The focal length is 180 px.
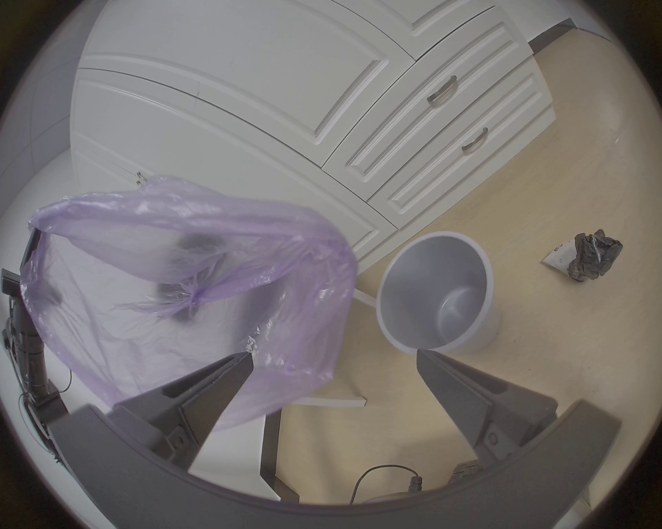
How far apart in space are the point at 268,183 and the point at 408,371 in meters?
0.73

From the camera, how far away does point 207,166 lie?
477 millimetres

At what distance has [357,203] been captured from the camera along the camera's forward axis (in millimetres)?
585

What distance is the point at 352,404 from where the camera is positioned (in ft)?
1.59

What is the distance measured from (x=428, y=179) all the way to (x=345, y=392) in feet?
2.67

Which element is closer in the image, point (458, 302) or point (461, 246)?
point (461, 246)

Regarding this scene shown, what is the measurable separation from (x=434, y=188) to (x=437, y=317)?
408mm

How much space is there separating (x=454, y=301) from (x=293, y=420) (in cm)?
95.8

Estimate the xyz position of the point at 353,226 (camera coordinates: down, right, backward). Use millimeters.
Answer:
(-143, 85, -656)

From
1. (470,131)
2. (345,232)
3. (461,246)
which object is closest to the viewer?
(461,246)

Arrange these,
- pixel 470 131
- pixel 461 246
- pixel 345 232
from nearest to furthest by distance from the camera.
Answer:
pixel 461 246
pixel 470 131
pixel 345 232

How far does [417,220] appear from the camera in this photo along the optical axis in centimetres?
62.9

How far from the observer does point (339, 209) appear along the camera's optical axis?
23.80 inches

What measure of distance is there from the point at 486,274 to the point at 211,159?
0.74m

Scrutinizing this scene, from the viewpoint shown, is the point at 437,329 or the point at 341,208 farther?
the point at 341,208

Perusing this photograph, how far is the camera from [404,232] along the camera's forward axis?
673 mm

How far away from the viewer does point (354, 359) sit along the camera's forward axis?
0.65 metres

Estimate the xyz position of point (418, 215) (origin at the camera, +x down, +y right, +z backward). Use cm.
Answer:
(-18.2, 32.3, -60.8)

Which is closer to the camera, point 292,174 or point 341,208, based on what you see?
point 292,174

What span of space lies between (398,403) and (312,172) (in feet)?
2.42

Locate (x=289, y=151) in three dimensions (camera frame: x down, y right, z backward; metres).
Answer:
(-0.329, -0.119, -0.458)

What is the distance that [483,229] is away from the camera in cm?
43.6

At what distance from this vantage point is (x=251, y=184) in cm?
53.5
